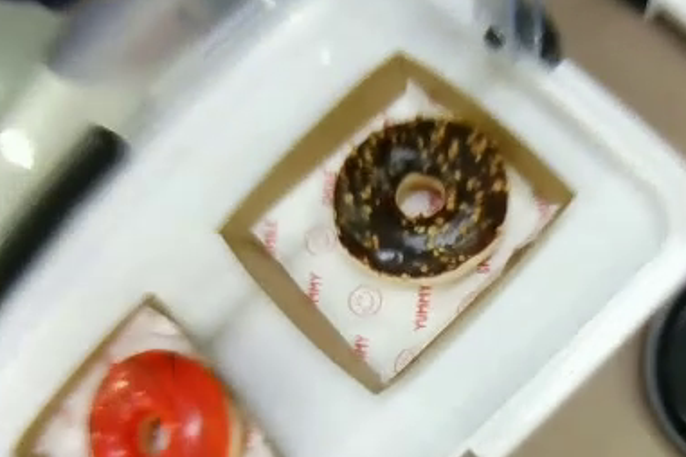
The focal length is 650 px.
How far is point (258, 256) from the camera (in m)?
0.355
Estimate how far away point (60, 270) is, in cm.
40.1
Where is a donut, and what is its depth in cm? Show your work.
Pixel: (438, 155)
Edges: (333, 199), (506, 199)
Apparent size = 506 − 333 = 173 px
Physical size ≈ 9.0 cm
Depth = focal length × physical size ÷ apparent size = 650 × 9.0 ÷ 173 = 33.8 cm
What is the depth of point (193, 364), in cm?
33.4
